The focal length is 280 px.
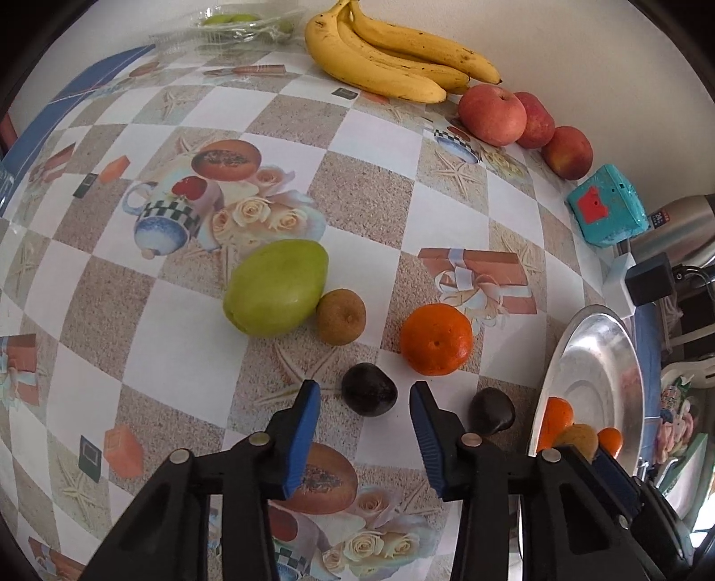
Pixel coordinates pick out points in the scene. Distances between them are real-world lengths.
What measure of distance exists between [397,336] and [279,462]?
0.315 ft

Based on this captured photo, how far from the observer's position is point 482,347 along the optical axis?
0.162 m

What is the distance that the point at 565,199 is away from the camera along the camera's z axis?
25.3cm

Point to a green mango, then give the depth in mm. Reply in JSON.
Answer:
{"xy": [277, 286], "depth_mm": 105}

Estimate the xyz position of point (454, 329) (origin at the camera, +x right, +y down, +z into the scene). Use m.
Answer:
(0.044, 0.007, 0.125)

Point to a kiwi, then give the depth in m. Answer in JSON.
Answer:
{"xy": [341, 316], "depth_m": 0.123}

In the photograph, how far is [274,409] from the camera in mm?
124

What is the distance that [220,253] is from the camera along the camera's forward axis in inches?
5.34

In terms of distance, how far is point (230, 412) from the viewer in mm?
117

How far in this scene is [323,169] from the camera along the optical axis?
0.538 feet

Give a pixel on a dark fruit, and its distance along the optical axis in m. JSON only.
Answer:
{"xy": [369, 389], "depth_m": 0.118}

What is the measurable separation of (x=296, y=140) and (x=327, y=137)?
0.023 m

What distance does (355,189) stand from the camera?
0.166 meters

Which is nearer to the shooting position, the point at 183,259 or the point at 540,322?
the point at 183,259

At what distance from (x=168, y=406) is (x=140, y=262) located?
85 mm

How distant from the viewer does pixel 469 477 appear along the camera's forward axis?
0.065 meters

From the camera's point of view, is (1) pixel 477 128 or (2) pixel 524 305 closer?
(2) pixel 524 305

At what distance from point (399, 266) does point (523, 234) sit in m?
0.129

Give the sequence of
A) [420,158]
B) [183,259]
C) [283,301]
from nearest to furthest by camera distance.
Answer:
1. [283,301]
2. [183,259]
3. [420,158]

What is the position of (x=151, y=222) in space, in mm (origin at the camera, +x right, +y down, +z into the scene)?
(-132, -58, 127)
